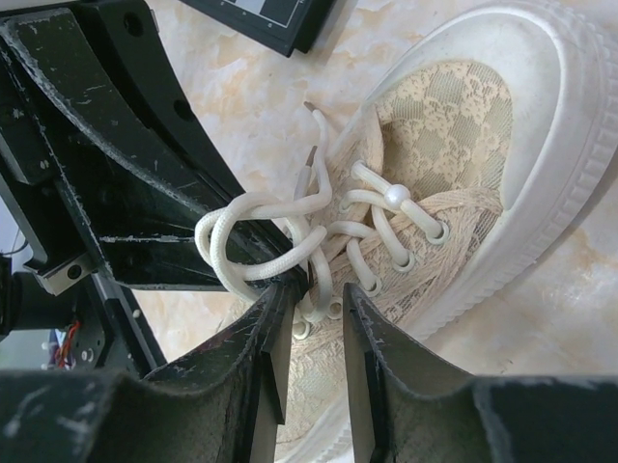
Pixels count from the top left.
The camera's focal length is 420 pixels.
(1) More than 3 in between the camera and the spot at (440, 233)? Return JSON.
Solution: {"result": true}
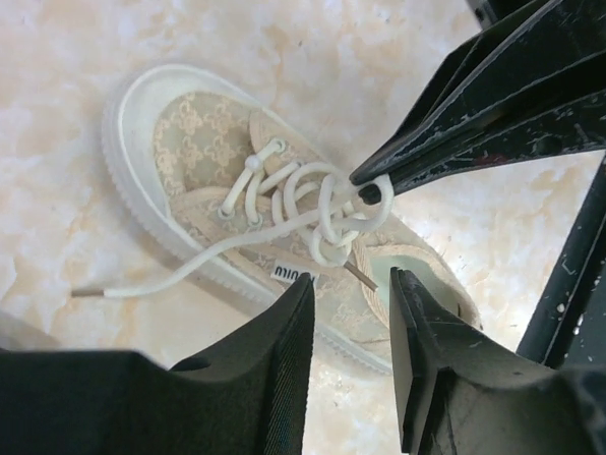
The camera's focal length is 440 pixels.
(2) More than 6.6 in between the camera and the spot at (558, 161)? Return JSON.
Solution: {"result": true}
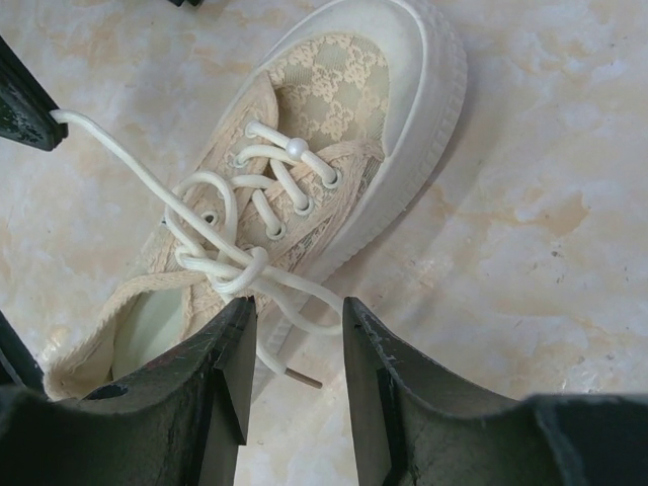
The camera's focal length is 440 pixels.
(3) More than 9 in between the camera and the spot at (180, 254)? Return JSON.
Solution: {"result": false}
